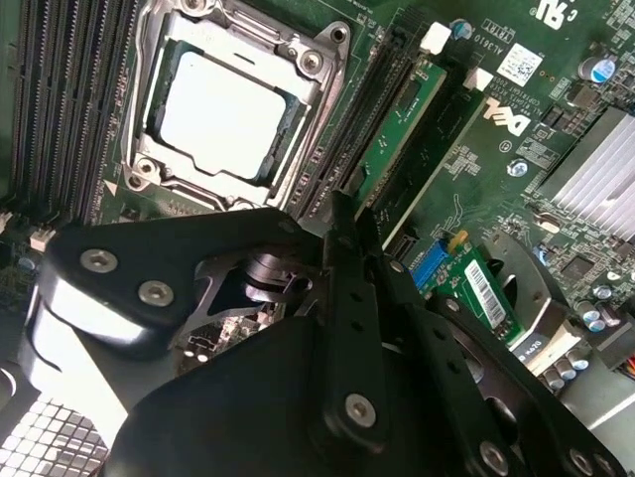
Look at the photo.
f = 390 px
Please report the distance between the lens and the spot at (456, 312). Measure in cm. Roughly is fine. Digits only.
12
Report the depth value at the spot at (214, 428). Measure in cm. Roughly is fine. Digits only.
6
For this image, determine the depth of the spot at (75, 293). Measure in cm. Roughly is fine. Digits only.
7
What's the depth of the spot at (404, 352) in this frame in cm? Roughly is fine. Digits only.
9
Please report the distance between the lens and the spot at (45, 179). Measure in cm. Roughly is fine. Digits only.
18
From where the camera sits, does the spot at (62, 179) lie nearer than the spot at (480, 428)? Write 1 for yes and 0 for no.
0
Compute the norm of the vector from the spot at (480, 428) to the spot at (456, 312). Measure in cm. Roughly is fine. Digits only.
5
